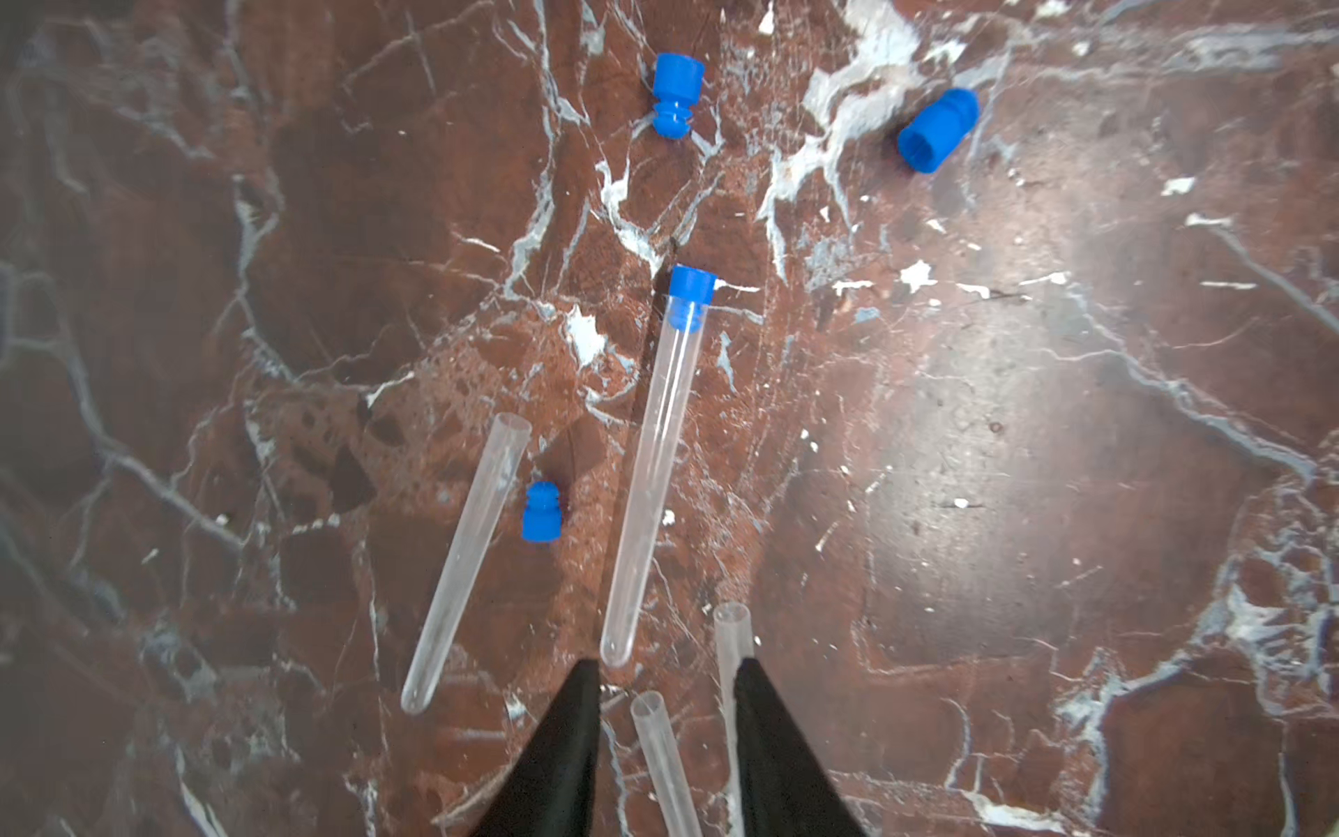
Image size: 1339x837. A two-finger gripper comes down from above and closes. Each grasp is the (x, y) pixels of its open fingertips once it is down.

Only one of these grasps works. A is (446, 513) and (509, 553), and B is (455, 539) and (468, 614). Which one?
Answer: A

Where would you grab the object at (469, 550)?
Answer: [[427, 560], [497, 596]]

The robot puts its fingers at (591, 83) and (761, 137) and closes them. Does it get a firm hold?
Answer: Yes

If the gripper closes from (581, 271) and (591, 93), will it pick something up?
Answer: No

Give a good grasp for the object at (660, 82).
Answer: [[626, 96], [730, 119]]

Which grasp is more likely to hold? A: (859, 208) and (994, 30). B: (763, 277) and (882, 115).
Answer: A

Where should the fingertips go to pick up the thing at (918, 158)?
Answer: [[895, 87], [974, 174]]

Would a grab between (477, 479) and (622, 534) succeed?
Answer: No

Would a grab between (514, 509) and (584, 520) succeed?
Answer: Yes

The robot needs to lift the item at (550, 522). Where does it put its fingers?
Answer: [[521, 460], [576, 552]]

